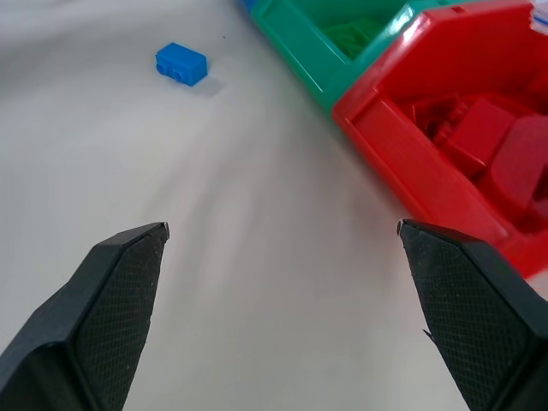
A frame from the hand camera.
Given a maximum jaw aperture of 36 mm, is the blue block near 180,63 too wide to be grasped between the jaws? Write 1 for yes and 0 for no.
0

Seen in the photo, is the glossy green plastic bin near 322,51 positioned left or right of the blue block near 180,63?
right

